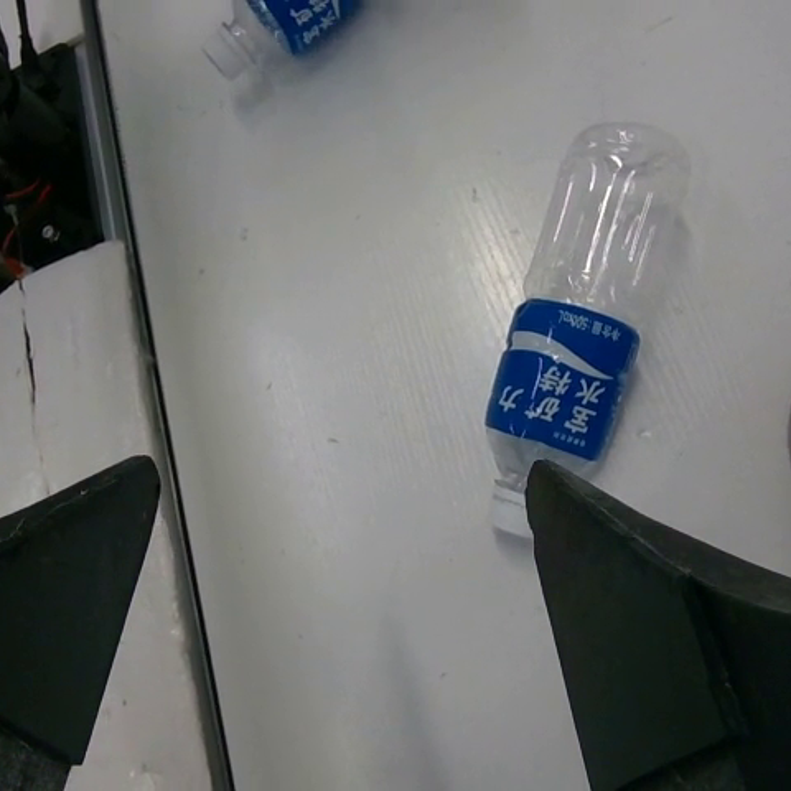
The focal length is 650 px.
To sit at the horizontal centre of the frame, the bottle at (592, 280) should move left.
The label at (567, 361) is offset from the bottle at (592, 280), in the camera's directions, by 1.7 centimeters left, 4.1 centimeters down and 1.5 centimeters back.
